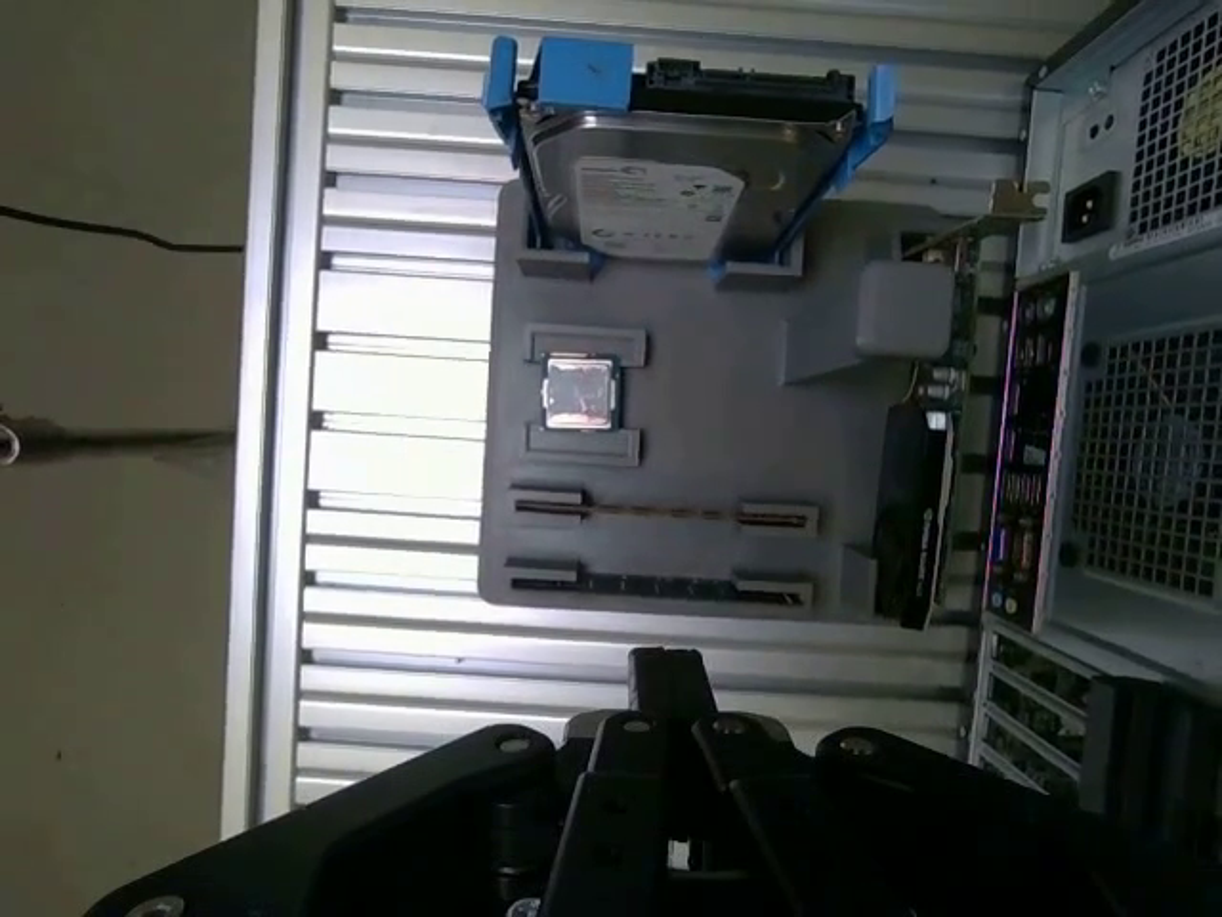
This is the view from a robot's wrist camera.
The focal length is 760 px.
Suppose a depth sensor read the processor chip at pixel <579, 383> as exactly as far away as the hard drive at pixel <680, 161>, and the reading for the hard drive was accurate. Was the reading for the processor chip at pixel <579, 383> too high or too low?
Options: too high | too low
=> too low
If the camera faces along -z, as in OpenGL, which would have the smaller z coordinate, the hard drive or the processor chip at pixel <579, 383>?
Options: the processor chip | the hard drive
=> the processor chip
